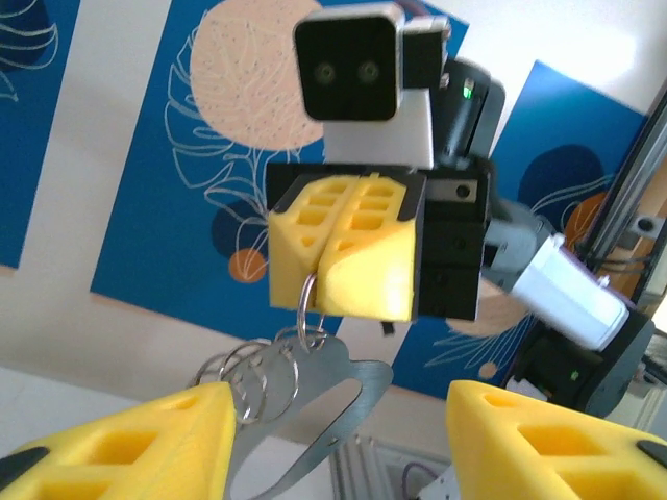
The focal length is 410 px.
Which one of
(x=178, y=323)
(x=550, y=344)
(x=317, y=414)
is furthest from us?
(x=317, y=414)

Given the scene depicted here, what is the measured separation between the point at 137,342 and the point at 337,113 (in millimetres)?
666

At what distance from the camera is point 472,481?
7.9cm

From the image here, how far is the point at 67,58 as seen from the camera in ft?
1.896

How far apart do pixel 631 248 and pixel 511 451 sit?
83.2 cm

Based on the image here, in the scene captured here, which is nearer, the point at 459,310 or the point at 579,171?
the point at 459,310

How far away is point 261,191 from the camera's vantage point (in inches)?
25.90

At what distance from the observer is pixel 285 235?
129mm

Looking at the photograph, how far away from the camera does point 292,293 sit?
0.125 m

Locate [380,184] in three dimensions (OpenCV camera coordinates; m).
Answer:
(0.018, -0.024, 0.156)

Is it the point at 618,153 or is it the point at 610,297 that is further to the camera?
the point at 618,153

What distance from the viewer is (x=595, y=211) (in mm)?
731

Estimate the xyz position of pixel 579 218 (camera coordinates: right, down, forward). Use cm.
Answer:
(44.1, -5.6, 73.0)

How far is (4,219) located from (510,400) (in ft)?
2.546

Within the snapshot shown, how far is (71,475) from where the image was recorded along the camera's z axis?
0.193ft

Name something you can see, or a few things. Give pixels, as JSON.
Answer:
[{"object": "small wire ring", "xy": [304, 304]}]

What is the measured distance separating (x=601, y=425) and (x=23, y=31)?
0.762 meters

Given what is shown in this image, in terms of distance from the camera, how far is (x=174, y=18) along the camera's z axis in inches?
22.80
